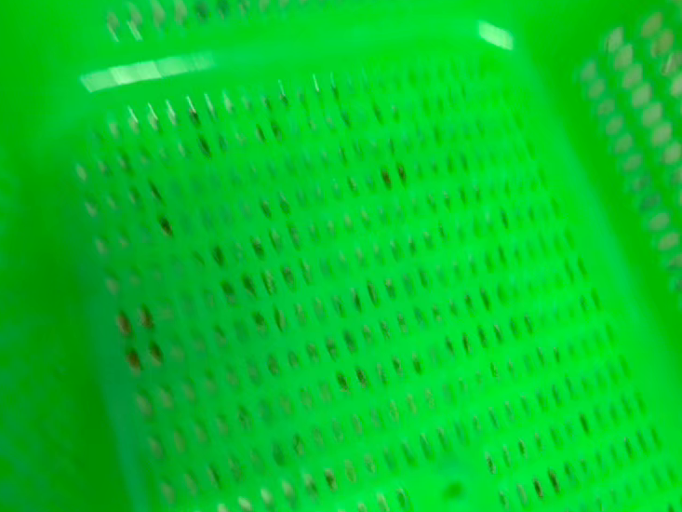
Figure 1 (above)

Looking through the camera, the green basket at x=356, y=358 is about 7.9 inches away.
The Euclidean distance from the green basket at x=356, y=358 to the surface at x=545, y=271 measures 3.1 inches.
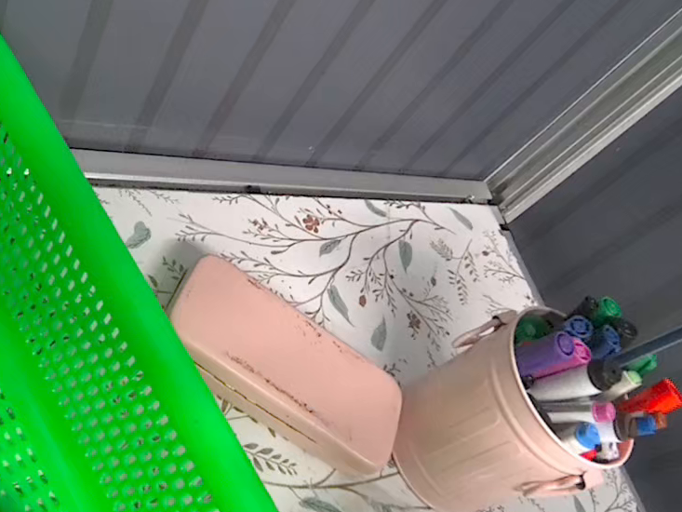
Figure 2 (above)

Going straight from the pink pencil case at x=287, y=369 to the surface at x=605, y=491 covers 12.4 inches.
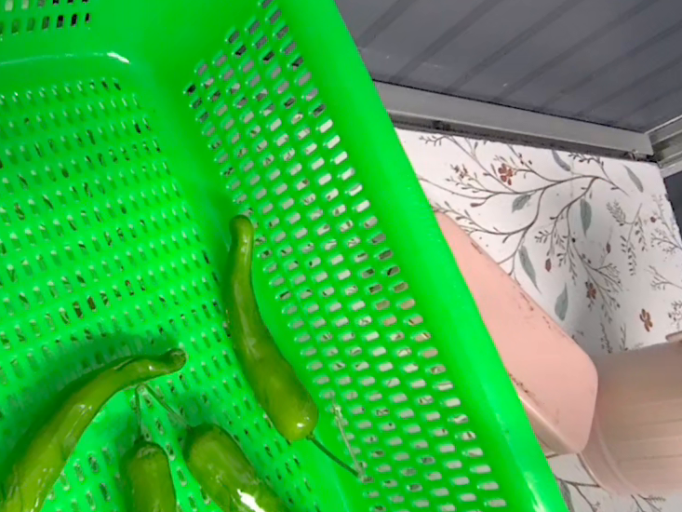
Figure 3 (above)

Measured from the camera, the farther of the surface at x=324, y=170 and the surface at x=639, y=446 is the surface at x=639, y=446.
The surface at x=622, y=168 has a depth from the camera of 24.2 inches.
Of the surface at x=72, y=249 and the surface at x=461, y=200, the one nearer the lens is the surface at x=72, y=249.
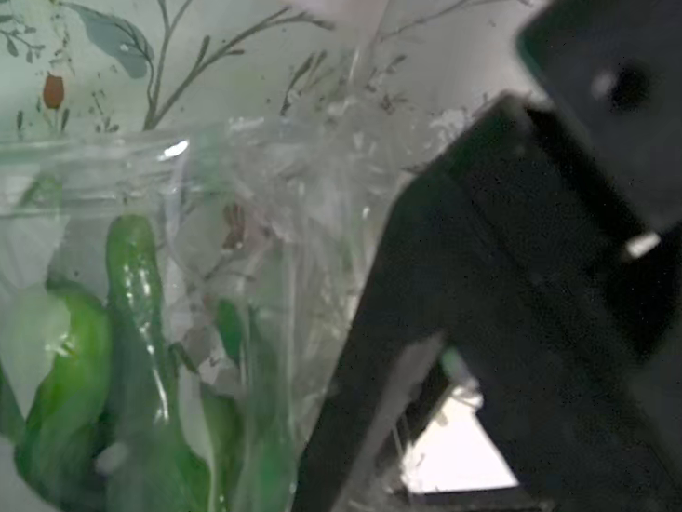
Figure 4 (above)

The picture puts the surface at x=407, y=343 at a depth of 3.6 inches.
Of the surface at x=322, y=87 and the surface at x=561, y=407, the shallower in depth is the surface at x=561, y=407.
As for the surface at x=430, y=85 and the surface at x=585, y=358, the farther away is the surface at x=430, y=85.
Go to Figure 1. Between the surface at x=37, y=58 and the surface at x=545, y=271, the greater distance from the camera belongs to the surface at x=545, y=271.
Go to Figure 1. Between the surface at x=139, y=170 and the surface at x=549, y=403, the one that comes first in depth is the surface at x=139, y=170.
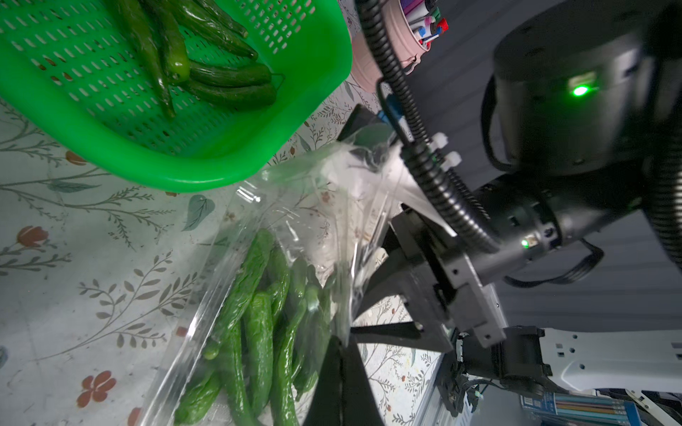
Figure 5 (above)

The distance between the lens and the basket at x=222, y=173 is 5.2 inches.
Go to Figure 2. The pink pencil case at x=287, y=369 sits 15.0 inches from the camera.
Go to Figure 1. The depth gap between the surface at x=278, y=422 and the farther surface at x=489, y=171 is 2.2 inches.
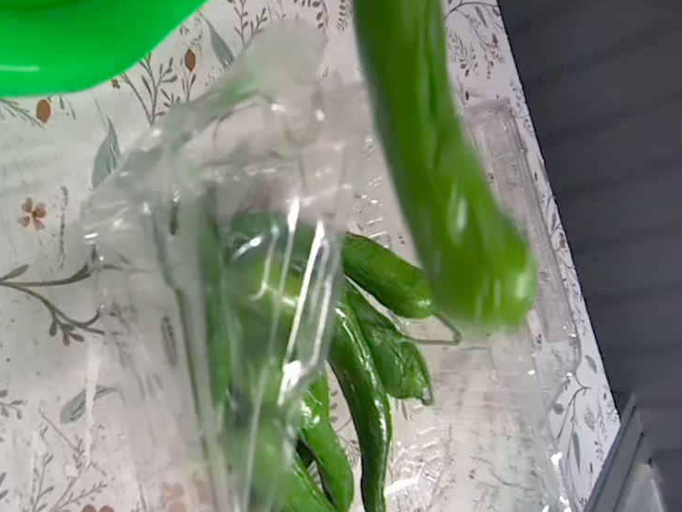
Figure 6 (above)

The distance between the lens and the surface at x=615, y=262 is 27.7 inches.
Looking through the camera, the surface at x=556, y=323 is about 23.1 inches away.
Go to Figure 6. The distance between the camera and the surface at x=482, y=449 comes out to 17.2 inches.
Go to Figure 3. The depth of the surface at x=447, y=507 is 11.4 inches.
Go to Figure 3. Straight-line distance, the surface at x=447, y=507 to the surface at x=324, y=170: 6.0 inches.
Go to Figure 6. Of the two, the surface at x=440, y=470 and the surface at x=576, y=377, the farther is the surface at x=576, y=377.
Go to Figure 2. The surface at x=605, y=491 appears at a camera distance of 21.5 inches.
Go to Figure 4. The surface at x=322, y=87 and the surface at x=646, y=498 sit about 5.6 inches from each other.
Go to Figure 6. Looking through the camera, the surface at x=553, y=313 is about 22.9 inches away.
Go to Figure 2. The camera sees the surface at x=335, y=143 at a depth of 22.0 inches.
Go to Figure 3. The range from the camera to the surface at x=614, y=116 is 25.8 inches.
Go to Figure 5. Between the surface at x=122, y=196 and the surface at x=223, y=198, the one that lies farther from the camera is the surface at x=223, y=198.
